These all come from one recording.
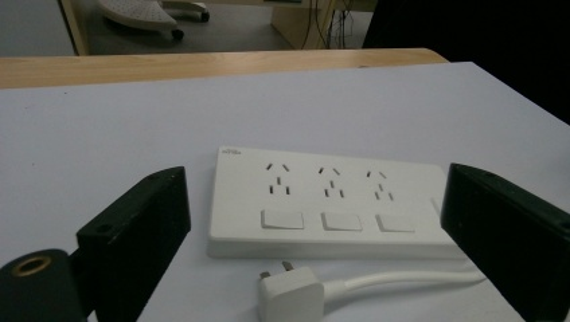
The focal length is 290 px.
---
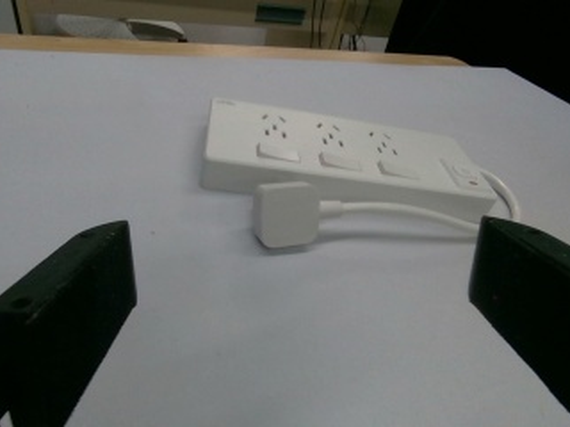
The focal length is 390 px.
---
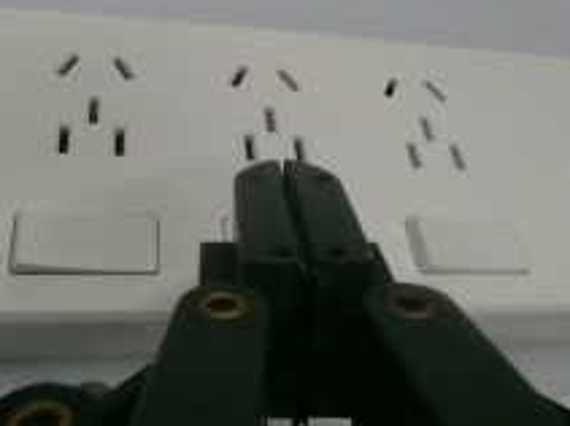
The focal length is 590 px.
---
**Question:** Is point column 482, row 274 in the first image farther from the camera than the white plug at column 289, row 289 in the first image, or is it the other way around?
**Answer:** It's point column 482, row 274 in the first image.

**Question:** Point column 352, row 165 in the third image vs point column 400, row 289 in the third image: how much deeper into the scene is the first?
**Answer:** 68mm farther.

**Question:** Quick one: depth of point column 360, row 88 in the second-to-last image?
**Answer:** 456mm from the camera.

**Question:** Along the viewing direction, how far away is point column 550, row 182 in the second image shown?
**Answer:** Looks like 381mm.

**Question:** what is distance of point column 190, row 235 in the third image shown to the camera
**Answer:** It's roughly 125mm from the lens.

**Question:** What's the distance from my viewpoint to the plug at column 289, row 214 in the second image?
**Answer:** Its depth is about 217mm.

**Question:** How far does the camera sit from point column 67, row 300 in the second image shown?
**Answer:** Close to 66mm.

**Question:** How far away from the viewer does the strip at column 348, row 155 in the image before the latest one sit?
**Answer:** I'd estimate 280mm.

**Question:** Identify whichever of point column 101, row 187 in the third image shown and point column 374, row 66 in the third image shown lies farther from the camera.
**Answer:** Probably point column 374, row 66 in the third image shown.

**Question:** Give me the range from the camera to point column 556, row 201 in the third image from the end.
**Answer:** 321mm or so.

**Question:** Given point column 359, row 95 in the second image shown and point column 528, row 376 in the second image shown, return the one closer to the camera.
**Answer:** Should be point column 528, row 376 in the second image shown.

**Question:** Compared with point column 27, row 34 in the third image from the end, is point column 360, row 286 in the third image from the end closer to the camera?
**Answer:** yes

